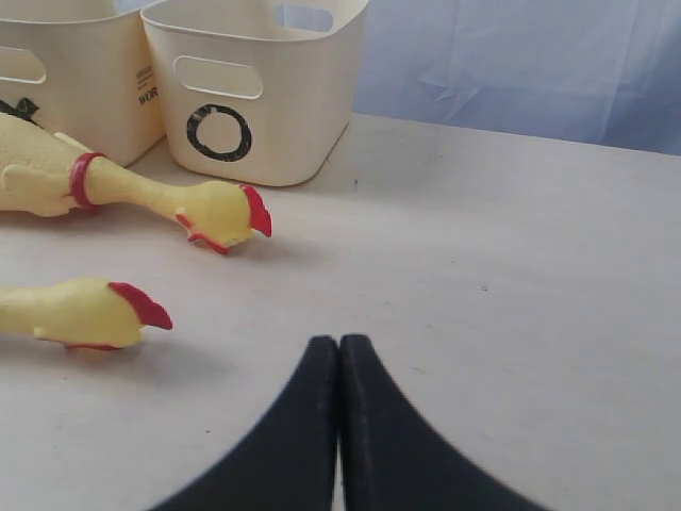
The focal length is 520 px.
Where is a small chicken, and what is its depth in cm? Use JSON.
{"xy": [90, 313], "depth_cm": 29.8}
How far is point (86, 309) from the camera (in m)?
0.30
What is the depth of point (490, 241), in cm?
46.6
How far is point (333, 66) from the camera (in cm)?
47.8
